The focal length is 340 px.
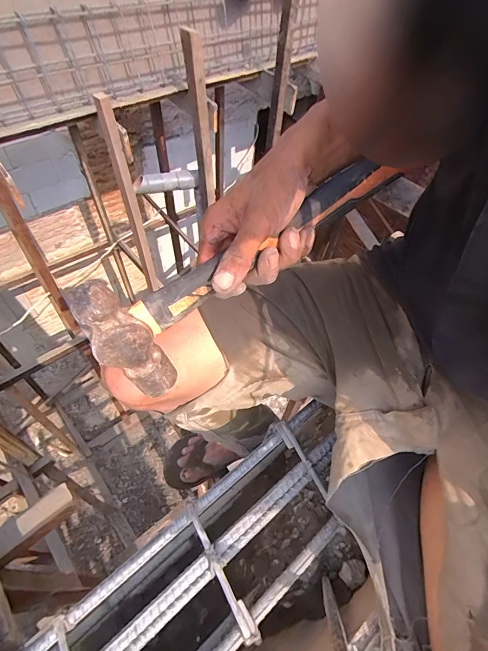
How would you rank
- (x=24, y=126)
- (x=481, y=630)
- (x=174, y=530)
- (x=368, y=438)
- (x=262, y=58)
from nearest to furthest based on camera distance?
(x=481, y=630) → (x=368, y=438) → (x=174, y=530) → (x=24, y=126) → (x=262, y=58)

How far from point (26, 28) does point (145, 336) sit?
1.75m

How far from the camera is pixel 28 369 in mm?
2036

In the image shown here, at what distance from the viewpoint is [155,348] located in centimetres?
30.4

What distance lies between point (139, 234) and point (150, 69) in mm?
843

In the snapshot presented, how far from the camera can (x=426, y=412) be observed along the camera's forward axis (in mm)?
321

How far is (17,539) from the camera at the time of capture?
66.4 centimetres

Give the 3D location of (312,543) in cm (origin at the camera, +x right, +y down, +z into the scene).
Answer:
(7.8, 24.8, 39.2)

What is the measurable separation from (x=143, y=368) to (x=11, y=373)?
6.985 ft

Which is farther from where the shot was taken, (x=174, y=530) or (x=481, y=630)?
(x=174, y=530)

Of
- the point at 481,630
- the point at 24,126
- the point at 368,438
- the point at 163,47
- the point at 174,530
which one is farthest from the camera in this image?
the point at 163,47

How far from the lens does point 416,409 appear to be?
325 mm

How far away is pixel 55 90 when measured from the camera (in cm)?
151.5

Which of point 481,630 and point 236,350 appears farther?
point 236,350

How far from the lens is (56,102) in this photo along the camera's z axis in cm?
151.8

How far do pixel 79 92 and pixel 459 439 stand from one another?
1.95 meters

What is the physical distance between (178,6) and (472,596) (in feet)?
7.49

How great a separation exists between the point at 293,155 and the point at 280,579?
1.376 ft

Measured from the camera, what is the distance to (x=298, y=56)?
2.13m

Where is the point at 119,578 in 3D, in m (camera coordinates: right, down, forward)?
(-0.130, 0.264, 0.360)

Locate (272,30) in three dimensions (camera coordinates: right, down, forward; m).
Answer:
(0.165, -1.729, 2.021)

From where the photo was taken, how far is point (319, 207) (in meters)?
0.30

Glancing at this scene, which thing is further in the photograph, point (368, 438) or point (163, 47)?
point (163, 47)
